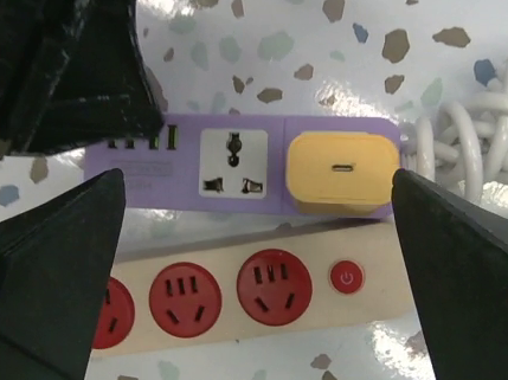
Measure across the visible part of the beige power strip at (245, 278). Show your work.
Real size ≈ 4.6 cm
Opposite edges: (241, 242), (253, 336)
Apparent size = sqrt((253 - 241)^2 + (336 - 242)^2) = 95 px
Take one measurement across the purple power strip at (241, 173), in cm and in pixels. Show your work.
Real size ≈ 4.8 cm
Opposite edges: (241, 213), (242, 114)
Apparent size = sqrt((242 - 241)^2 + (213 - 114)^2) = 99 px
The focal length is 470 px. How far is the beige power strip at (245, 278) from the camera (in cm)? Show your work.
Depth = focal length * real size / apparent size = 470 * 4.6 / 95 = 22.8 cm
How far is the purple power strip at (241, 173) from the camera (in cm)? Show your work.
Depth = focal length * real size / apparent size = 470 * 4.8 / 99 = 22.8 cm
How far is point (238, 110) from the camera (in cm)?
26.3
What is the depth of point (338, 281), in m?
0.221
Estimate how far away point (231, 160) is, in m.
0.230
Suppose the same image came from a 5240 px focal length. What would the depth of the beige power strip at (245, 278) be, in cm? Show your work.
Depth = focal length * real size / apparent size = 5240 * 4.6 / 95 = 253.7 cm
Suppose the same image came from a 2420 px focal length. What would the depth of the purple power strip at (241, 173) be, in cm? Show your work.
Depth = focal length * real size / apparent size = 2420 * 4.8 / 99 = 117.3 cm
